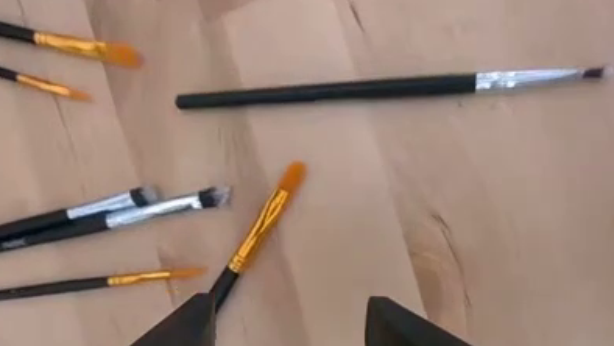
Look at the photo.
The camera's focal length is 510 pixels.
Would a robot be mistaken if it reported that the thin paintbrush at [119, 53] appears left of the long handle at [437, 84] in the camera image?

No.

Suppose the long handle was the goal and the gripper had been traveling to the right as the camera sees it. Has it overshot or stopped short?

Stopped short.

If I crop the image to keep only what lies left of the gripper, will the thin paintbrush still be in the crop?

Yes.

